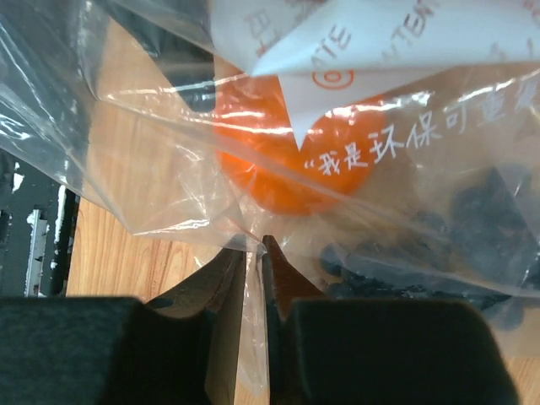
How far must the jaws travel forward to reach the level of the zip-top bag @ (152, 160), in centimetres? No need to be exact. ~7 cm
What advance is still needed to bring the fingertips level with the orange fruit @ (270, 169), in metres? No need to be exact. ~0.05 m
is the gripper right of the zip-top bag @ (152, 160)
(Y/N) Y
